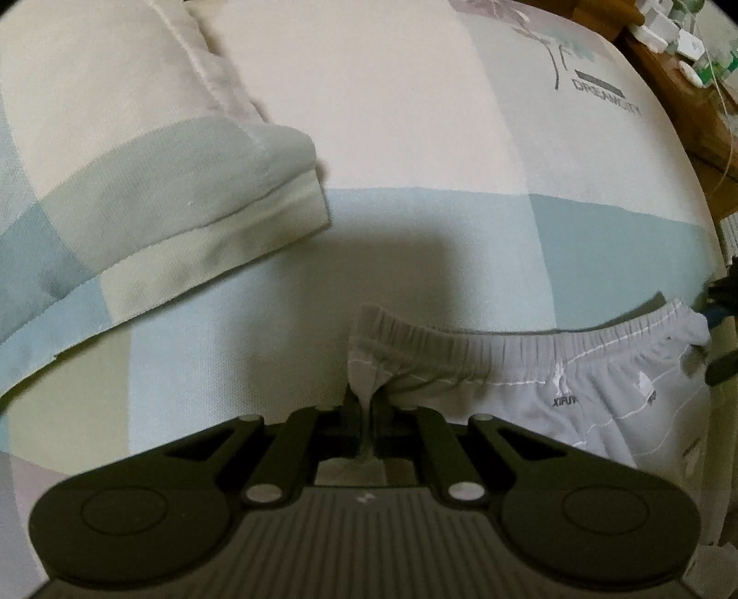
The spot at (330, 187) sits 0.173 meters from the camera.
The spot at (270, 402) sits 0.147 meters from the camera.
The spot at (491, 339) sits 0.149 meters from the camera.
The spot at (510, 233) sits 0.176 meters from the camera.
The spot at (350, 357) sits 0.144 meters from the camera.
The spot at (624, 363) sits 0.151 meters from the camera.
